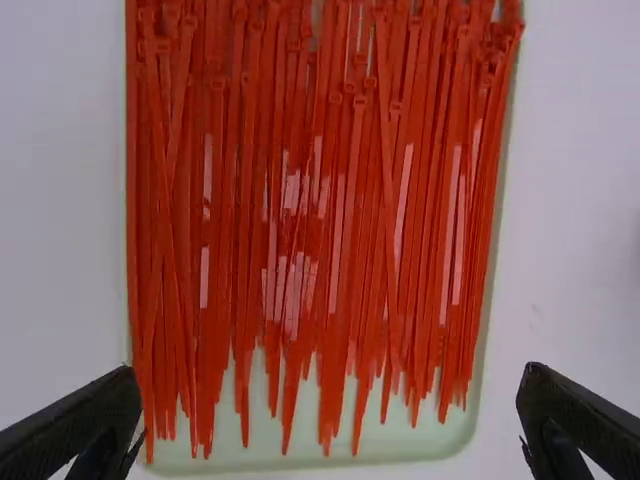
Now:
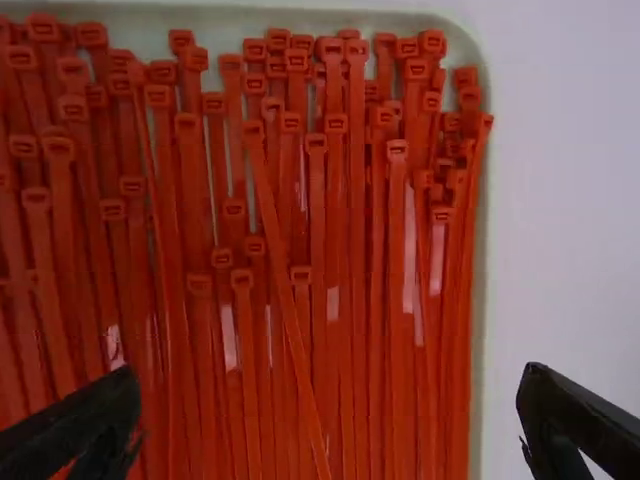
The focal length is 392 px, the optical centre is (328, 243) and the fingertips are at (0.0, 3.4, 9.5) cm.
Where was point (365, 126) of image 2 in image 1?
[446, 15]
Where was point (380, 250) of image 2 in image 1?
[445, 99]
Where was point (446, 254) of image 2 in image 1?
[486, 110]
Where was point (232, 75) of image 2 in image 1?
out of view
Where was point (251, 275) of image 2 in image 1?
[366, 99]
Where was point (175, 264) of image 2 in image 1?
[324, 85]
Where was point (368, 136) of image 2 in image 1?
[447, 22]
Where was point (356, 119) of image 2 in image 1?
[441, 12]
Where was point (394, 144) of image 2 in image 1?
[463, 27]
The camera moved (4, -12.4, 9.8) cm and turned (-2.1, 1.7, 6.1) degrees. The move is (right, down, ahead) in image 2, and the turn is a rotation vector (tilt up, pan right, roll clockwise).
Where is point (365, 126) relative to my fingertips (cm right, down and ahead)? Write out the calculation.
Match in image 1: (446, 15)
Lens distortion: small
Without the rotation = (446, 15) rotated by (2.1, -1.7, -6.1) degrees = (410, -14)
Shift in y = -14 - 126 = -140 px
Pixels from centre = -14 - 243 = -257 px
Depth = (focal length * move down - pixels from centre * move ahead) / shift = (392 * (-12.4) - (-257) * 9.8) / (-140) = (-4860.8 - (-2518.6)) / (-140) = -2342.2 / (-140) = 16.7 cm
Right of the camera = (x - centre x) * depth / focal length = (365 - 328) * 16.7 / 392 = 1.6 cm
Down from the camera = (y - centre y) * depth / focal length = (126 - 243) * 16.7 / 392 = -5.0 cm
Offset = (right, down, depth) - fingertips = (1.6, -5.0, 16.7) - (0.0, 3.4, 9.5) = (1.6, -8.4, 7.2) cm
Is that point where the fingertips would close? no
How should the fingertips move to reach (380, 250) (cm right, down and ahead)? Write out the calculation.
Match in image 1: (445, 99)
Lens distortion: small
Without the rotation = (445, 99) rotated by (2.1, -1.7, -6.1) degrees = (417, 73)
Shift in y = 73 - 250 = -177 px
Pixels from centre = 73 - 243 = -170 px
Depth = (focal length * move down - pixels from centre * move ahead) / shift = (392 * (-12.4) - (-170) * 9.8) / (-177) = (-4860.8 - (-1666)) / (-177) = -3194.8 / (-177) = 18.0 cm
Right of the camera = (x - centre x) * depth / focal length = (380 - 328) * 18.0 / 392 = 2.4 cm
Down from the camera = (y - centre y) * depth / focal length = (250 - 243) * 18.0 / 392 = 0.3 cm
Offset = (right, down, depth) - fingertips = (2.4, 0.3, 18.0) - (0.0, 3.4, 9.5) = (2.4, -3.1, 8.5) cm
Is that point where the fingertips would close? no
